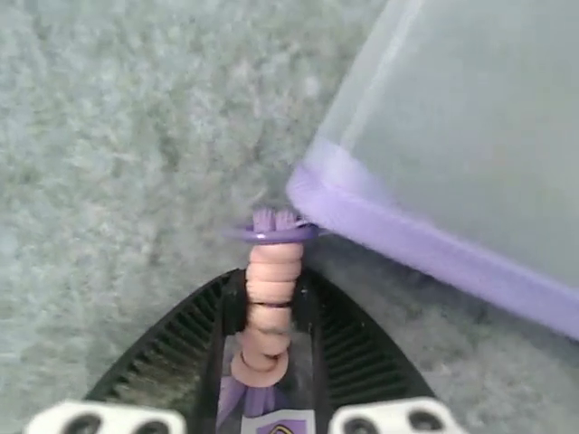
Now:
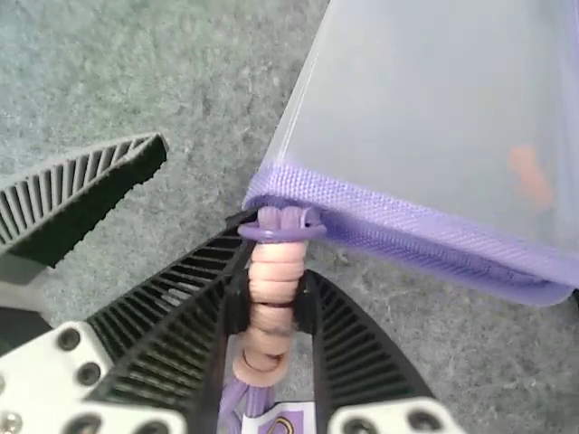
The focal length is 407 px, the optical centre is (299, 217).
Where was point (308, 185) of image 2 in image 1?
moved
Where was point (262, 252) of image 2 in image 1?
moved
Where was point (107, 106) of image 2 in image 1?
out of view
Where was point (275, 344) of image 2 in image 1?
moved
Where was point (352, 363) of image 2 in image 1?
on the gripper
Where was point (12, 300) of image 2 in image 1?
out of view
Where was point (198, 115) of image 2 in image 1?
[157, 174]
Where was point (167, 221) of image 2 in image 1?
hidden
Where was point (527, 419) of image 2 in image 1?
out of view
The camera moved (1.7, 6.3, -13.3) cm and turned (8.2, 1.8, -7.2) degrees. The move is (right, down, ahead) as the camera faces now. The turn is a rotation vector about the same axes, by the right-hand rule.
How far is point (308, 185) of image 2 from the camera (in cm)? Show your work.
In image 1: it moved, so can't triangulate
Estimated depth ≈ 12.9 cm
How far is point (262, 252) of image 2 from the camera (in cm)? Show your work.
In image 1: it moved, so can't triangulate
Estimated depth ≈ 11.6 cm
